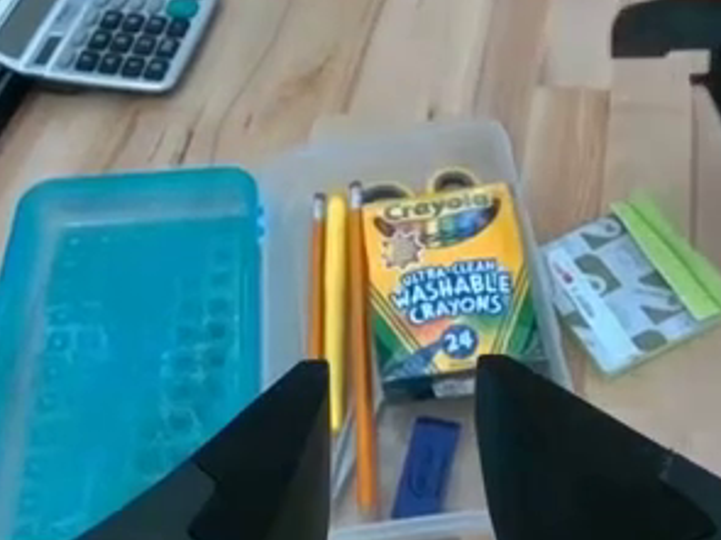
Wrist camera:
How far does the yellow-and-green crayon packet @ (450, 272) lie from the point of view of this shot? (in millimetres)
about 371 millimetres
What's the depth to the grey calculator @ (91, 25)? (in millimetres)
about 581 millimetres
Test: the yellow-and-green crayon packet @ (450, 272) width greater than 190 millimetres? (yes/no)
no
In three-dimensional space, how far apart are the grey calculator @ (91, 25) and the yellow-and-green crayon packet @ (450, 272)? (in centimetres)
about 35.9 centimetres
